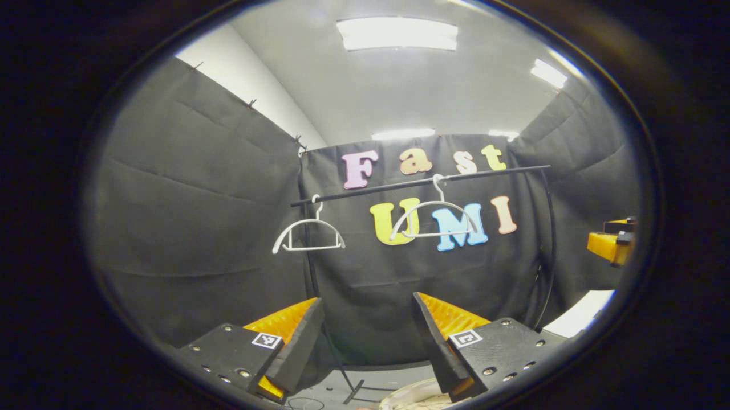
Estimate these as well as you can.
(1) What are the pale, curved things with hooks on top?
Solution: Clothes hangers
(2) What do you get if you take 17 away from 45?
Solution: Taking 17 away from 45 leaves 28.
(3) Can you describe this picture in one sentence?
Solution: A fisheye view shows a gripper's two orange and black jaws facing a clothes rack with hangers, with colourful letters on black curtains behind it.
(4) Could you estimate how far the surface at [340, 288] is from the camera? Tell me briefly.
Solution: Estimated at 1.05 m.
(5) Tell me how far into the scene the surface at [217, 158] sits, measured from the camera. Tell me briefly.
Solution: Roughly 0.66 m.
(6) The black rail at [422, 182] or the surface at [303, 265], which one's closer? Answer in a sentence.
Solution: The black rail at [422, 182] sits closer.
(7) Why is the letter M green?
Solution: The letter M is actually blue, not green.
